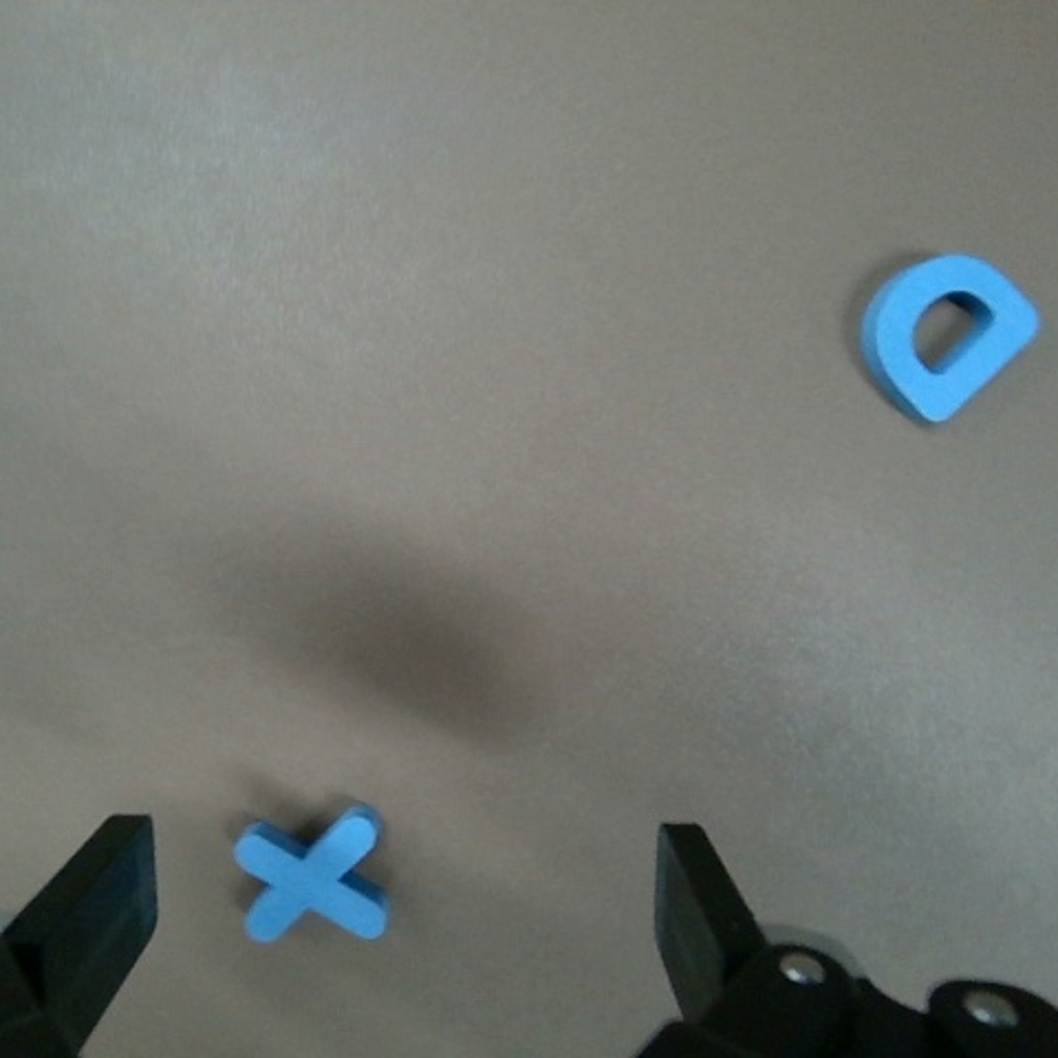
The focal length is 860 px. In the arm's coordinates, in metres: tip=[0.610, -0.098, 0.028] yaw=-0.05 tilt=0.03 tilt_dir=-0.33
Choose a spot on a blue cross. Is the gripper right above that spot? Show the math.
Blue cross: at (309, 880)
Going straight down, the gripper lands at: (412, 796)
Error right in the picture ≈ -0.023 m
Error up in the picture ≈ -0.017 m
Picture right, in the arm's axes = (cos(yaw), sin(yaw)) = (cos(-0.05), sin(-0.05)) = (0.999, -0.050)
Picture up, in the arm's axes = (-sin(yaw), cos(yaw)) = (0.050, 0.999)
Move = error right × picture right + error up × picture up = -0.023 × (0.999, -0.050) + (-0.017) × (0.050, 0.999) = (-0.024, -0.016) m
Goal = tip + move = (0.610, -0.098) + (-0.024, -0.016) = (0.586, -0.114) m
Distance to move = √((-0.024)² + (-0.016)²) = 0.029 m
Lined up (within 0.02 m)? 0.029 ≥ 0.02, so no
